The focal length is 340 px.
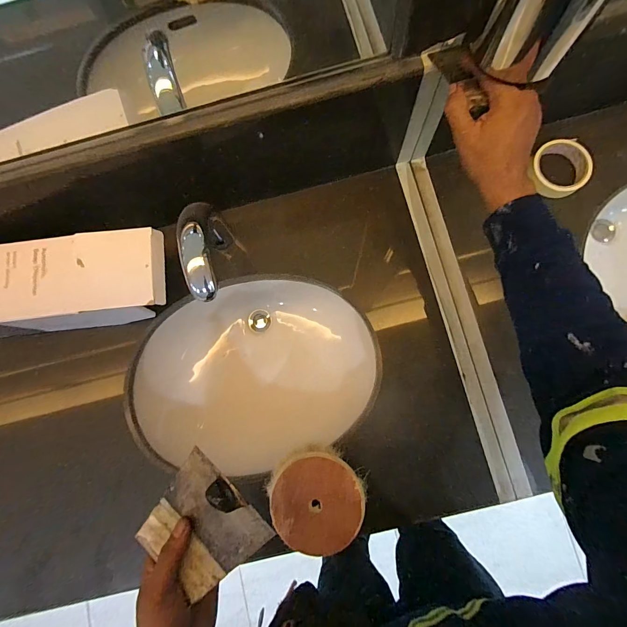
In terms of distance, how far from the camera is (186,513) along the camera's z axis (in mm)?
326

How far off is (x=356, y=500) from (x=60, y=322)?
0.56 meters

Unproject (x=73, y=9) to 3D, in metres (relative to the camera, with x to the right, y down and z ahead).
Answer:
(-0.647, -0.818, 0.906)

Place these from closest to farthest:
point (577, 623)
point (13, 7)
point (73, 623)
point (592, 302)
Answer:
point (577, 623)
point (592, 302)
point (13, 7)
point (73, 623)

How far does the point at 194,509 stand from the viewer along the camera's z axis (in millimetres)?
327

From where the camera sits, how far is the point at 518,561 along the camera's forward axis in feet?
3.73

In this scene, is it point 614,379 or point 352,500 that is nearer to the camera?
point 614,379

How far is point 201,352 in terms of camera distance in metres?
0.74

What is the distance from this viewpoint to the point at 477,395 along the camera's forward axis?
1.785ft

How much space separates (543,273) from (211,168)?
1.761 feet

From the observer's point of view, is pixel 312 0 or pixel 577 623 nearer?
pixel 577 623

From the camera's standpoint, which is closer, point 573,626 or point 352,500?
point 573,626

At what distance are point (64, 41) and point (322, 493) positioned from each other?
1305 mm

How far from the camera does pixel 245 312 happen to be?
818 millimetres

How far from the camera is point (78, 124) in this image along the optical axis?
1.797 ft

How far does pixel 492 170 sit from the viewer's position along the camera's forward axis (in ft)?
1.24

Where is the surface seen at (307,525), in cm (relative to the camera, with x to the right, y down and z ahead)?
(-0.9, 30.3, 48.0)

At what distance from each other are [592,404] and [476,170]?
0.27m

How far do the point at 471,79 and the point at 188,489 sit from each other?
53.2 cm

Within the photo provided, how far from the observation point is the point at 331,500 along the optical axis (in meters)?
0.48

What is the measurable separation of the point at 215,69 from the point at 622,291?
1076 mm

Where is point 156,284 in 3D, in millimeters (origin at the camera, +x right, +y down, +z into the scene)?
(-234, -44, 503)

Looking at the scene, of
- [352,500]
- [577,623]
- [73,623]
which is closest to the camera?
[577,623]
